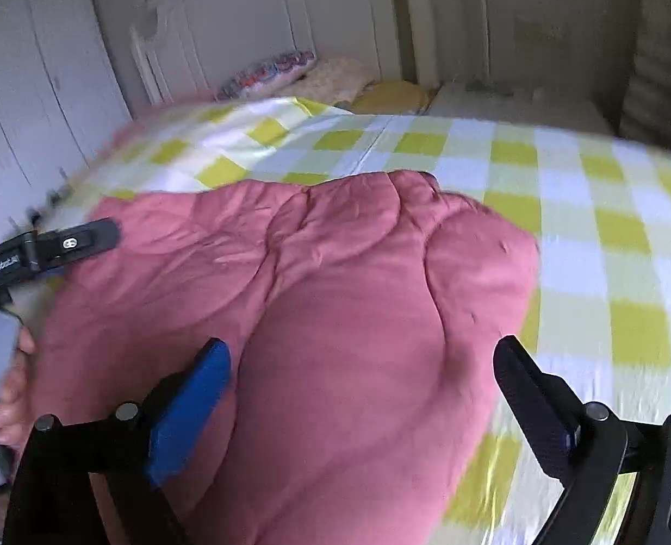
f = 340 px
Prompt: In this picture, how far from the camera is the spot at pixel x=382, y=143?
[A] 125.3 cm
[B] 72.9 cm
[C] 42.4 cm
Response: [C] 42.4 cm

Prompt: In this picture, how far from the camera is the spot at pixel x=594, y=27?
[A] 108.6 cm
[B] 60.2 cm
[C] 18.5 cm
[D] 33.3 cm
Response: [B] 60.2 cm

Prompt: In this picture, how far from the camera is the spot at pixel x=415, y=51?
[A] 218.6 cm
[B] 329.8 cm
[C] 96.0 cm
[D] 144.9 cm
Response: [C] 96.0 cm

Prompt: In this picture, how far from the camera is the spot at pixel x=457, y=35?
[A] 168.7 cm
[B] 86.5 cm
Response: [B] 86.5 cm

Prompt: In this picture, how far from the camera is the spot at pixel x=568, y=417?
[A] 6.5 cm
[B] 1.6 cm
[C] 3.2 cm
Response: [A] 6.5 cm

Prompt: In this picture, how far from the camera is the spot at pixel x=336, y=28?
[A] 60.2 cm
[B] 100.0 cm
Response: [B] 100.0 cm

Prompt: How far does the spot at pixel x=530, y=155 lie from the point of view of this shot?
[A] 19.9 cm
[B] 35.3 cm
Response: [B] 35.3 cm

